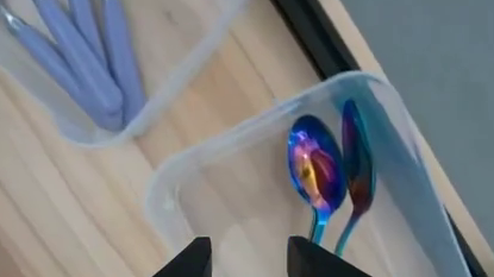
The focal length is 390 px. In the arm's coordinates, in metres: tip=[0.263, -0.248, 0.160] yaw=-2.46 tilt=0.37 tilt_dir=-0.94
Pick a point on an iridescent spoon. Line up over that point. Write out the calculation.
Iridescent spoon: at (318, 177)
Where the gripper would land: (230, 212)
Gap right in the picture ≈ 0.056 m
Gap up in the picture ≈ 0.024 m
Picture right, in the arm's axes = (cos(yaw), sin(yaw)) = (cos(-2.46), sin(-2.46)) = (-0.777, -0.630)
Picture up, in the arm's axes = (-sin(yaw), cos(yaw)) = (0.630, -0.777)
Move = gap right · picture right + gap up · picture up = 0.056 · (-0.777, -0.630) + 0.024 · (0.630, -0.777) = (-0.028, -0.054) m
Target = tip + move = (0.263, -0.248) + (-0.028, -0.054) = (0.235, -0.302) m
Length of the move = √((-0.028)² + (-0.054)²) = 0.061 m
Lined up before the move (within 0.02 m)? 0.061 ≥ 0.02, so no
